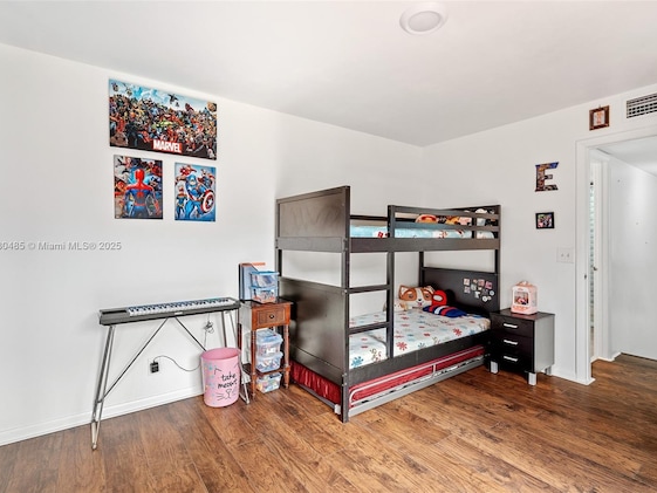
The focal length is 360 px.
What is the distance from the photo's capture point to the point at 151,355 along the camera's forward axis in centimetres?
274

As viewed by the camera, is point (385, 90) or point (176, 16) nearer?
point (176, 16)

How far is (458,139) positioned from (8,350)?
14.0ft

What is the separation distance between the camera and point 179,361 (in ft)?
9.34

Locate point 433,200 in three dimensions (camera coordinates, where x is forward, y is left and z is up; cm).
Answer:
(431, -129, 56)

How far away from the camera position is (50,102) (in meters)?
2.40

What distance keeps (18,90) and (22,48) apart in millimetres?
263

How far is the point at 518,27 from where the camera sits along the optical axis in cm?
190

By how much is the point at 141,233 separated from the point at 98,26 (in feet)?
4.27

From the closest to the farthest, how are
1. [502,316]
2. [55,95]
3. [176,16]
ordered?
1. [176,16]
2. [55,95]
3. [502,316]

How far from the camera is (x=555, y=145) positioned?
315 centimetres

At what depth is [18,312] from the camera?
2318 millimetres

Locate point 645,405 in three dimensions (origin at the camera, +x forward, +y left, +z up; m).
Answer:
(2.57, -2.38, -1.19)

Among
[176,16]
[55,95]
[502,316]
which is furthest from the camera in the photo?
[502,316]

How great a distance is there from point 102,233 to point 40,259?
37 cm

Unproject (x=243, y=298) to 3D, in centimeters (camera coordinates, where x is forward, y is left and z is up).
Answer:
(305, 71, -43)

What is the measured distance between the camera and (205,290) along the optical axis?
116 inches

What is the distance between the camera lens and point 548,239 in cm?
322

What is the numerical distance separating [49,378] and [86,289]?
1.95ft

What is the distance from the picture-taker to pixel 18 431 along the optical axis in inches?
91.0

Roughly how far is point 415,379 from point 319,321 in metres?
0.95

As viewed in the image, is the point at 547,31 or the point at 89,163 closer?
the point at 547,31

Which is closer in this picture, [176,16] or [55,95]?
[176,16]
